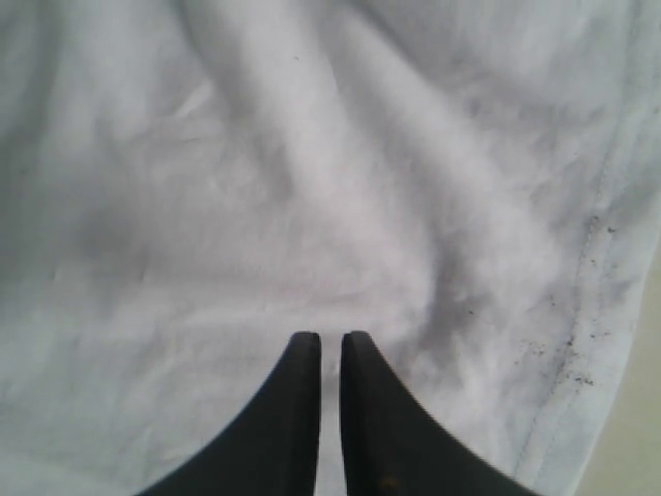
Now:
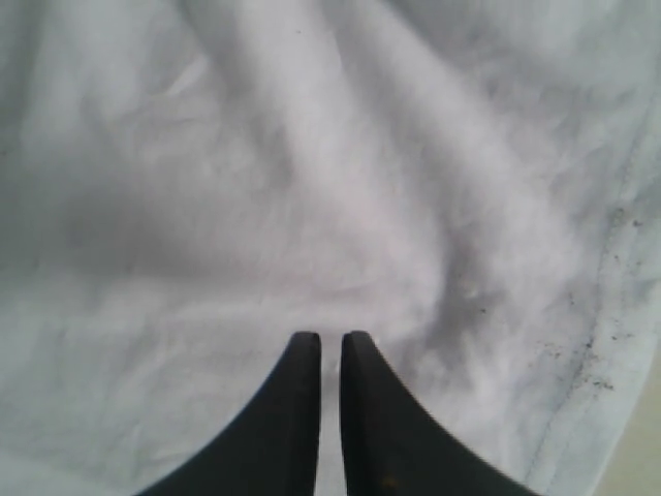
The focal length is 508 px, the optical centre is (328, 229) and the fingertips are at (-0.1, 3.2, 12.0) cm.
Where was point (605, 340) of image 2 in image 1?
[584, 338]
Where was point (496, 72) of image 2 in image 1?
[478, 93]
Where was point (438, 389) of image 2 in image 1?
[431, 387]
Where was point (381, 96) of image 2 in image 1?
[373, 116]
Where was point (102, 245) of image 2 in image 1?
[113, 257]
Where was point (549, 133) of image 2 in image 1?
[529, 148]
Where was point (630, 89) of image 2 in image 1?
[600, 107]
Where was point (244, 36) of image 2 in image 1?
[246, 63]
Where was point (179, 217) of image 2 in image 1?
[186, 230]
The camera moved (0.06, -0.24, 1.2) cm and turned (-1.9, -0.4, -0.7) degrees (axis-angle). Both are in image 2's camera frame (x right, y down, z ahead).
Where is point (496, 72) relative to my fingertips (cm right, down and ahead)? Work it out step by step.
Match in image 1: (478, 93)
Lens distortion: small
Without the rotation = (478, 93) rotated by (1.9, 0.4, 0.7) degrees = (485, 76)
Disparity in x = 485 - 496 = -11 px
Pixels from centre = 485 - 328 = 157 px
Depth = (focal length · move right - pixels from centre · move ahead) / disparity = (508 · 0.06 - 157 · 1.2) / (-11) = (30.48 - 188.4) / (-11) = -157.92 / (-11) = 14.4 cm
Right of the camera = (x - centre x) · depth / focal length = (496 - 328) · 14.4 / 508 = 4.8 cm
Down from the camera = (y - centre y) · depth / focal length = (72 - 229) · 14.4 / 508 = -4.5 cm
Offset = (right, down, depth) - fingertips = (4.8, -4.5, 14.4) - (-0.1, 3.2, 12.0) = (4.9, -7.7, 2.4) cm
Is that point where the fingertips would close? no
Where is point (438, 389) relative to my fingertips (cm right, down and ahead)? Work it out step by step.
Match in image 1: (431, 387)
Lens distortion: small
Without the rotation = (431, 387) rotated by (1.9, 0.4, 0.7) degrees = (432, 370)
Disparity in y = 370 - 389 = -19 px
Pixels from centre = 370 - 229 = 141 px
Depth = (focal length · move down - pixels from centre · move ahead) / disparity = (508 · (-0.24) - 141 · 1.2) / (-19) = (-121.92 - 169.2) / (-19) = -291.12 / (-19) = 15.3 cm
Right of the camera = (x - centre x) · depth / focal length = (438 - 328) · 15.3 / 508 = 3.3 cm
Down from the camera = (y - centre y) · depth / focal length = (389 - 229) · 15.3 / 508 = 4.8 cm
Offset = (right, down, depth) - fingertips = (3.3, 4.8, 15.3) - (-0.1, 3.2, 12.0) = (3.4, 1.6, 3.3) cm
Is that point where the fingertips would close? no
